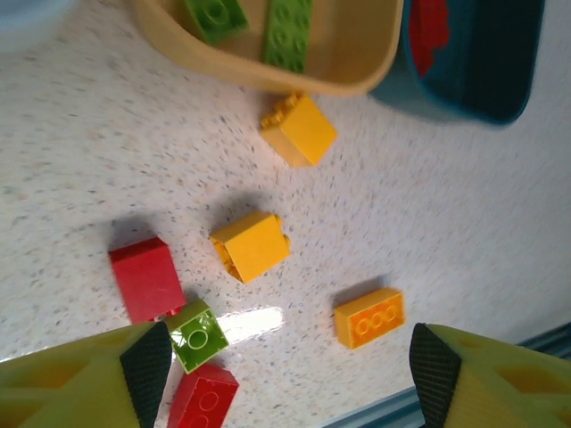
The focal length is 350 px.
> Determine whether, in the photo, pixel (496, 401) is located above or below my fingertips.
Pixel (496, 401) appears below the fingertips in the photo.
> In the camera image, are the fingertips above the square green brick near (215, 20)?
No.
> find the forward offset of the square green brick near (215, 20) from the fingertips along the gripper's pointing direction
Around 17.1 centimeters to go.
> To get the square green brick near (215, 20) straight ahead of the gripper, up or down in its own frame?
In gripper coordinates, pointing straight at the square green brick near (215, 20) requires the gripper to move up.
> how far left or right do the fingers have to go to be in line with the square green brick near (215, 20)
For the square green brick near (215, 20): 4.7 centimeters to the left.
